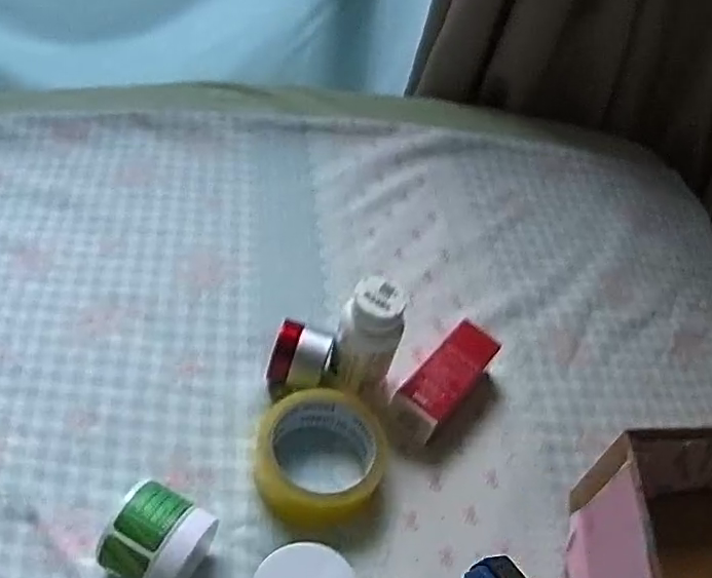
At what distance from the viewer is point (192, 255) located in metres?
0.594

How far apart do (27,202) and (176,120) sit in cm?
21.2

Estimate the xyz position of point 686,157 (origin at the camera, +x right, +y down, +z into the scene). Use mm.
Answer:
(580, -238, 969)

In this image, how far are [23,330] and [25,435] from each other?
0.110 meters

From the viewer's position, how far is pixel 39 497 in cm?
40.1

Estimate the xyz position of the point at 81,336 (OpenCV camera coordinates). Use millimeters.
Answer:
(-234, 38, 506)

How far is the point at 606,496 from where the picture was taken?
425 mm

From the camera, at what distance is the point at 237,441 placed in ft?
1.547

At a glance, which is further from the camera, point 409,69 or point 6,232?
point 409,69

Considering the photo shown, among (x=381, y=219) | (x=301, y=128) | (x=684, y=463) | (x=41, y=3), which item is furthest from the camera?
(x=41, y=3)

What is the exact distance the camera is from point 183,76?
3.392 ft

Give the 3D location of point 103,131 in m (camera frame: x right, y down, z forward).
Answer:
(-0.292, -0.197, 0.701)

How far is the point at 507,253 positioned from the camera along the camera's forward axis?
0.678m

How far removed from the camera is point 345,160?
732mm

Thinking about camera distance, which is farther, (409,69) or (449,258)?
(409,69)

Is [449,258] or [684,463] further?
[449,258]

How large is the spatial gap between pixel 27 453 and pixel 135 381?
4.21 inches

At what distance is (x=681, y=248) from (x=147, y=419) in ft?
2.253

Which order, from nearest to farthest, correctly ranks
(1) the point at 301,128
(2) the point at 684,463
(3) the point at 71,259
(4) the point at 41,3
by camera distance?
(2) the point at 684,463 < (3) the point at 71,259 < (1) the point at 301,128 < (4) the point at 41,3

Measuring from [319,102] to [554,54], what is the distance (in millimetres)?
382

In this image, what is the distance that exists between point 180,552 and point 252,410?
0.534ft

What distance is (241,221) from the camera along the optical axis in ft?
2.091

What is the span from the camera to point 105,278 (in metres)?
0.555
